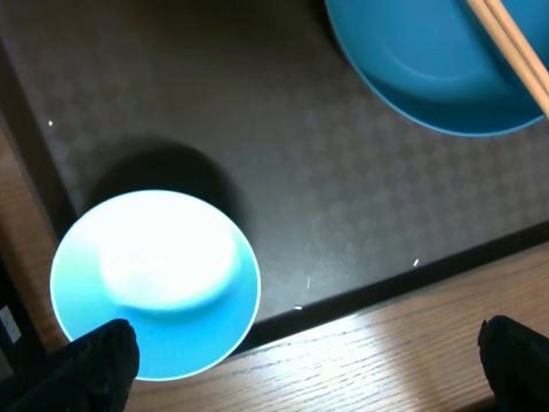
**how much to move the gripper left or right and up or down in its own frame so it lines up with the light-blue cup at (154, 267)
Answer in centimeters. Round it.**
left: 11 centimeters / down: 8 centimeters

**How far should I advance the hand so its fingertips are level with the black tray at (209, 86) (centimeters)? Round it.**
about 19 centimeters

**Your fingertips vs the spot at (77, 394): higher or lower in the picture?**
higher

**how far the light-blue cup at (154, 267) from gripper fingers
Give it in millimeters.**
about 195 millimeters

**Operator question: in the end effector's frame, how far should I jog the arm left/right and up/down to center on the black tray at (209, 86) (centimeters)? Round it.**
left: 6 centimeters / up: 4 centimeters

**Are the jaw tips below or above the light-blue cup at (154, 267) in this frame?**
below

